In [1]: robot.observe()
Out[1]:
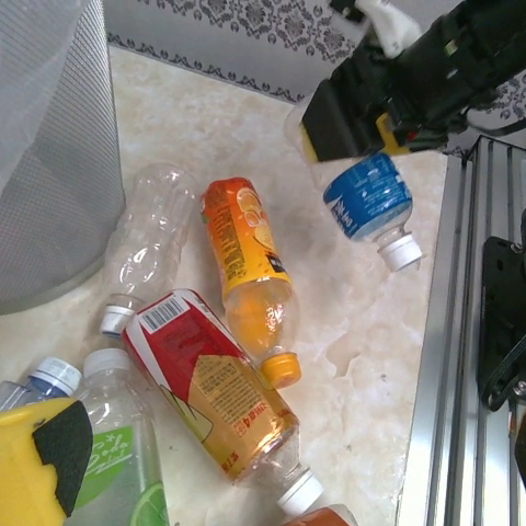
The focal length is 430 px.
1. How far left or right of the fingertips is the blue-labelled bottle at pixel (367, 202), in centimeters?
For the blue-labelled bottle at pixel (367, 202): 4.9 cm right.
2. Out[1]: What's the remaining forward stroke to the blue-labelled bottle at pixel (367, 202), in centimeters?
Roughly 24.5 cm ahead of the tips.
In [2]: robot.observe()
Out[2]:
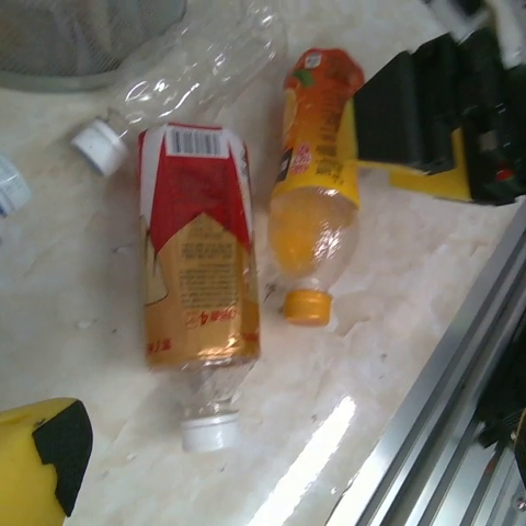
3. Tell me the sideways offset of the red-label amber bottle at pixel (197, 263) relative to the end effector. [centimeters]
Should be 5.5 cm left.
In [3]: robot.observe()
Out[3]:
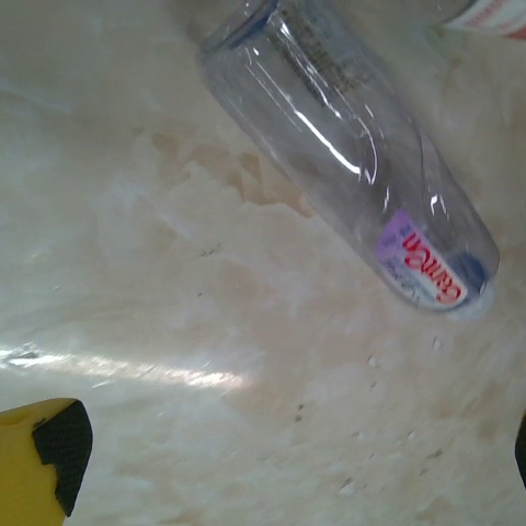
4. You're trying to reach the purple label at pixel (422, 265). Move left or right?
That's right.
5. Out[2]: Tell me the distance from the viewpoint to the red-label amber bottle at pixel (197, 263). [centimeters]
Around 22.6 cm.
